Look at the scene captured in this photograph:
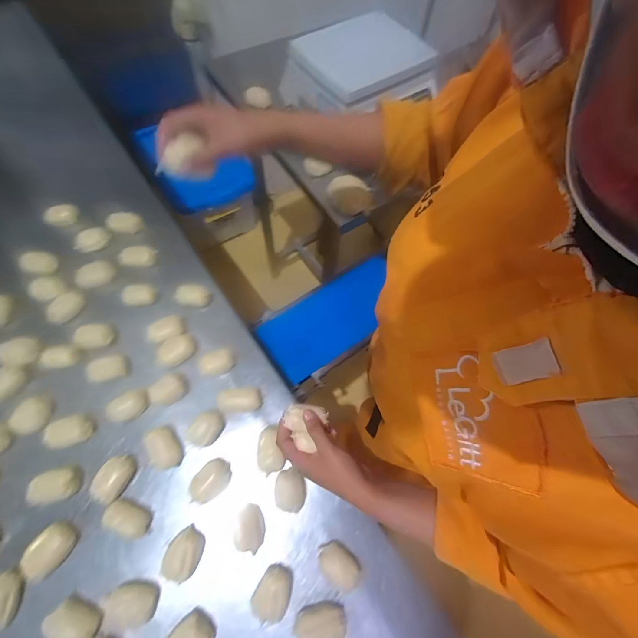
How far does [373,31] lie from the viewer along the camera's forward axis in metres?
0.682

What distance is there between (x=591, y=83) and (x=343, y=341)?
2.306ft

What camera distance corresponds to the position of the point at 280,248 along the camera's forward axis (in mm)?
1920

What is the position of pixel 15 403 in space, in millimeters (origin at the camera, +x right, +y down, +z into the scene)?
(-512, 143, 535)

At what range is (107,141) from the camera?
1.159m

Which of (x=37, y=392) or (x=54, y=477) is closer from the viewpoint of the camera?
(x=54, y=477)

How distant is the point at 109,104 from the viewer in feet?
4.746

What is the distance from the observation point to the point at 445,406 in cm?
23.2

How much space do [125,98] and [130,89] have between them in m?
0.052

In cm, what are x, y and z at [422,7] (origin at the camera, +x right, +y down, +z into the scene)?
(47.6, -142.9, 145.1)

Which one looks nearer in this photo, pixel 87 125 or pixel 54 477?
pixel 54 477

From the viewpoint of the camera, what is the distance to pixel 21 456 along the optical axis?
0.491 metres

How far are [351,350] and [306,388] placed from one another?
0.420 ft

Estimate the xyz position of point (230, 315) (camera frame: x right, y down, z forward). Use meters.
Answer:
(-0.167, -0.007, 0.595)

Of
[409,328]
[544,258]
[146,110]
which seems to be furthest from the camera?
[146,110]

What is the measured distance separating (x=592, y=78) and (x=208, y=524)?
0.695 meters

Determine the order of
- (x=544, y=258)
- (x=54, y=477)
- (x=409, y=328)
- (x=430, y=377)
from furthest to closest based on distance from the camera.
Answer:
(x=54, y=477)
(x=409, y=328)
(x=430, y=377)
(x=544, y=258)

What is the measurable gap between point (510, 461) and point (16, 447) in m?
0.673

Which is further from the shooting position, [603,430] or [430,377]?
[430,377]

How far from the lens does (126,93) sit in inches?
56.50

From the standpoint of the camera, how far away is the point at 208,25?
118.2 cm

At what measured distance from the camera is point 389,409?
30.4cm

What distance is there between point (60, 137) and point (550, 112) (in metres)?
1.458
